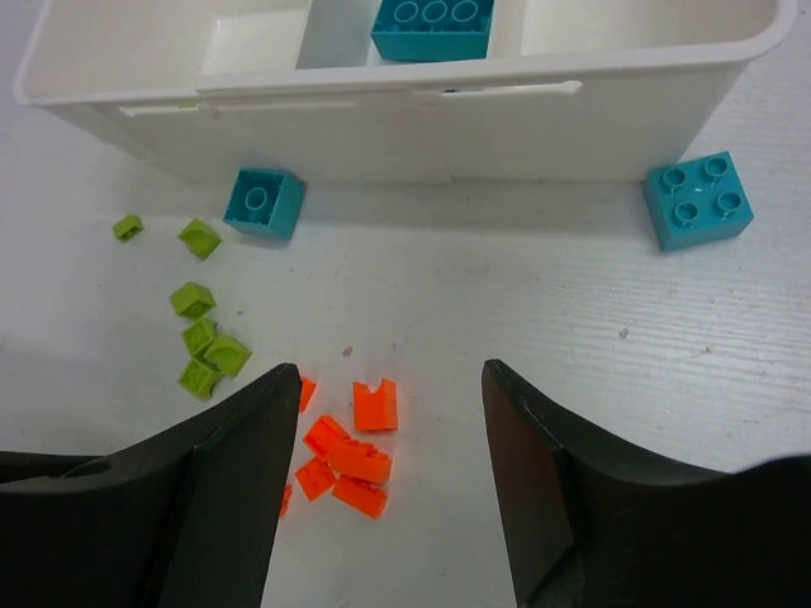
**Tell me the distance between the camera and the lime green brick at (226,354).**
263 mm

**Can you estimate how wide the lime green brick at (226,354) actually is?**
20 mm

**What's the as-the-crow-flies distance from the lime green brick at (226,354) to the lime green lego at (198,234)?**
75 mm

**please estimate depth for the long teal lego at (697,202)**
204 mm

